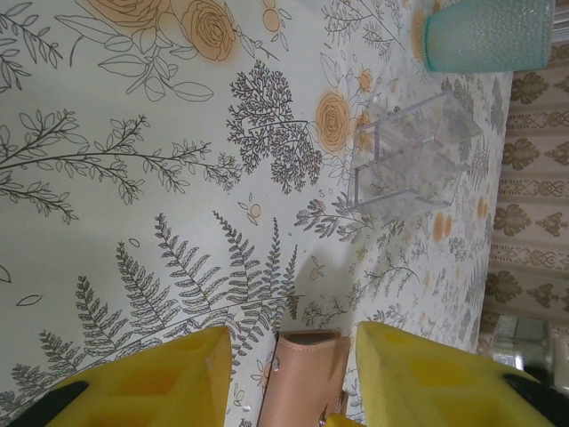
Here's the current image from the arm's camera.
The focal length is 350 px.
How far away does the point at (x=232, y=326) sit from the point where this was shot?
Judging by eye, the point at (x=232, y=326) is 0.185 metres from the camera.
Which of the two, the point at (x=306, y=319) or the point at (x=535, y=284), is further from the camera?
From the camera's viewpoint, the farther of the point at (x=306, y=319) and the point at (x=535, y=284) is the point at (x=535, y=284).
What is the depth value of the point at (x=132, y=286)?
The camera is separated from the point at (x=132, y=286) by 0.141 metres.
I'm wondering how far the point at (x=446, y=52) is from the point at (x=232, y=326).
distance from the point at (x=232, y=326) to the point at (x=446, y=52) is roughly 0.310 metres
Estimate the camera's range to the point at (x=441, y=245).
The estimated depth of the point at (x=441, y=245) from the camera is 0.446 metres.
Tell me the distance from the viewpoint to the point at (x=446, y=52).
The image puts the point at (x=446, y=52) at a depth of 0.323 metres.
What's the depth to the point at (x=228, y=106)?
The estimated depth of the point at (x=228, y=106) from the camera is 0.169 metres.
